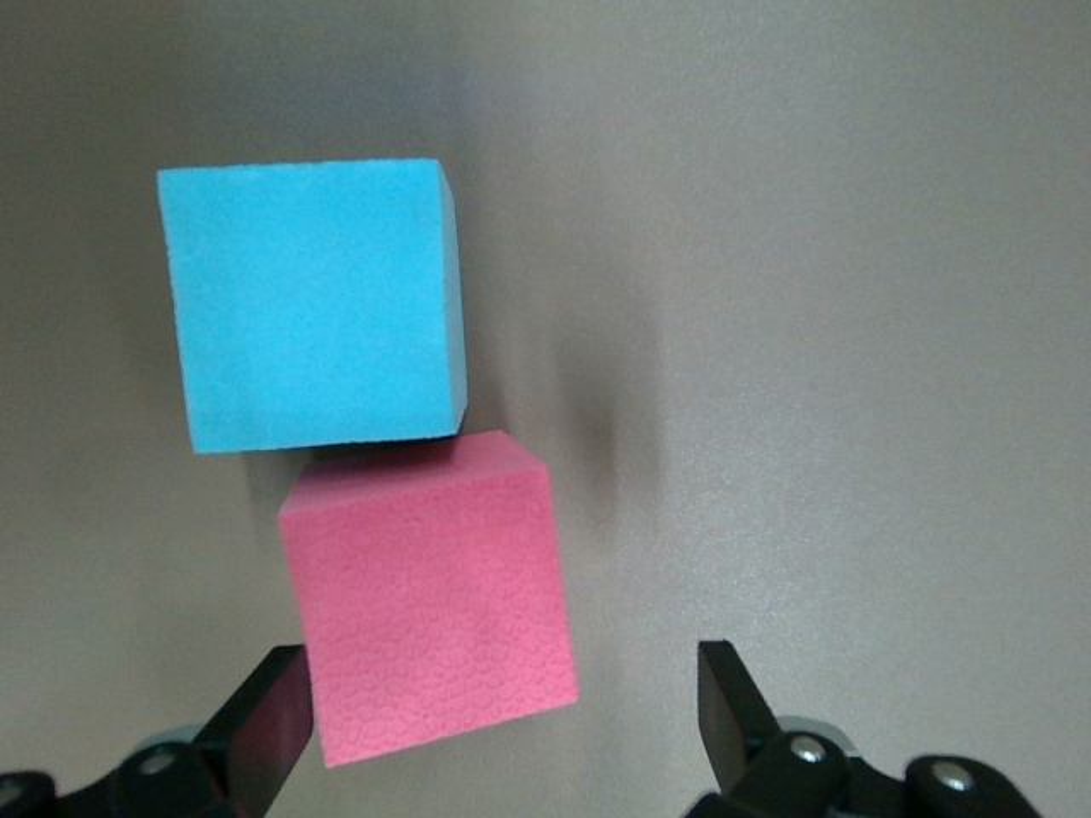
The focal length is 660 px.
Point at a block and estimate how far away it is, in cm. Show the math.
Pixel: (316, 271)
Edges: (304, 165), (323, 444)
Size in the image = sqrt((323 - 304)**2 + (444 - 165)**2) = 280 px
Physical size ~ 5.9 cm
Distance = focal length * physical size / size in the image = 660 * 5.9 / 280 = 13.9 cm
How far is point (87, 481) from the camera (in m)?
0.212
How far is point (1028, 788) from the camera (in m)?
0.221
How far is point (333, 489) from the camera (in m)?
0.157
